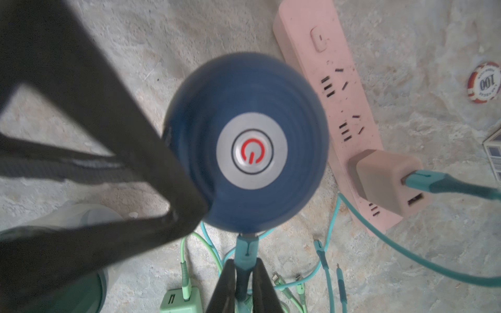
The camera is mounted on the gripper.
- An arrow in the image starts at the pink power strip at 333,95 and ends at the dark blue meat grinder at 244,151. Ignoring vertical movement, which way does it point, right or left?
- left
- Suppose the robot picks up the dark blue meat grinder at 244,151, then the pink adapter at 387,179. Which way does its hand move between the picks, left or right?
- right
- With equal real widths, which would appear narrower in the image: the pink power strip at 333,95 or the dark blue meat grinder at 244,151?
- the pink power strip
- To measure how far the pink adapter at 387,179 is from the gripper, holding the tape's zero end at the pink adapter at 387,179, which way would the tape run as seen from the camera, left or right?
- left
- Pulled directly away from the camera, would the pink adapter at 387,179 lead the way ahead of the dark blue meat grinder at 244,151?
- yes
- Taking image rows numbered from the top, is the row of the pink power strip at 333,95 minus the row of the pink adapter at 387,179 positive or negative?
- negative
